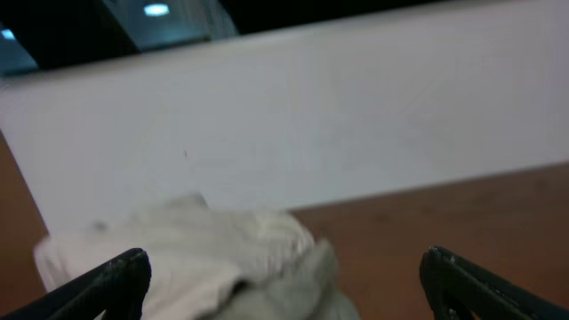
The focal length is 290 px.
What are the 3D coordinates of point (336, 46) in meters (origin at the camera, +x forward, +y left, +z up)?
(0.574, -0.099, 0.226)

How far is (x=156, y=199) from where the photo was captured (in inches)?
25.27

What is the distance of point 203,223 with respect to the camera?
28.8 centimetres

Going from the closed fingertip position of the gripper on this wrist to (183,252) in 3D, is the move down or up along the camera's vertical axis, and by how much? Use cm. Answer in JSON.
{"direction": "down", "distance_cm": 4.1}

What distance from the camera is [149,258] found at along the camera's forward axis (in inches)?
8.90

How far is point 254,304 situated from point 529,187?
0.628 meters

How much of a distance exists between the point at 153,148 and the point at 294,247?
1.487ft

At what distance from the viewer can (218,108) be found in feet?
1.953

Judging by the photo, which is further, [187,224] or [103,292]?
[187,224]

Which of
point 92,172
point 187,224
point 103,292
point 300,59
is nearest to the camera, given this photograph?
point 103,292

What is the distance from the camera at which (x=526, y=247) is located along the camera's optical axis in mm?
416

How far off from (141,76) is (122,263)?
584 mm

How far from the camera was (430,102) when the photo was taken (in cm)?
61.0

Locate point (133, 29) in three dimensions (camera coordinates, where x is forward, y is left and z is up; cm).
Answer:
(58.6, 31.3, 26.7)

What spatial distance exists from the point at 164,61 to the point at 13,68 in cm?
32.5

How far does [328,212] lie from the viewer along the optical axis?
24.15 inches

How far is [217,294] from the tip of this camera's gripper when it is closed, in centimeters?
13.6

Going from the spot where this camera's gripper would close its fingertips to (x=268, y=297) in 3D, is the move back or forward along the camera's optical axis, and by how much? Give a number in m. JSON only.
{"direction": "forward", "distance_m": 0.133}

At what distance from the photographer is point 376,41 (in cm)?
57.4

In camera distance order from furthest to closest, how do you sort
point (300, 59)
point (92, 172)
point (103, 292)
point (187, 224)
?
point (92, 172), point (300, 59), point (187, 224), point (103, 292)

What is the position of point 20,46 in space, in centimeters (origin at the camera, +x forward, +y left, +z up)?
(58.3, 54.3, 23.1)

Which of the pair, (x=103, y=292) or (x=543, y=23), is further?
(x=543, y=23)

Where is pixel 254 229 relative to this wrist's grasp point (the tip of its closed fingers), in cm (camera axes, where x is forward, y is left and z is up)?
(20.7, 3.2, -3.9)

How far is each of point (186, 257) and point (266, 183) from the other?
41.8 cm

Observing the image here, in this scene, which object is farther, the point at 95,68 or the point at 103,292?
the point at 95,68

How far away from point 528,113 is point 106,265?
0.809 meters

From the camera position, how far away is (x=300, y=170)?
0.638 meters
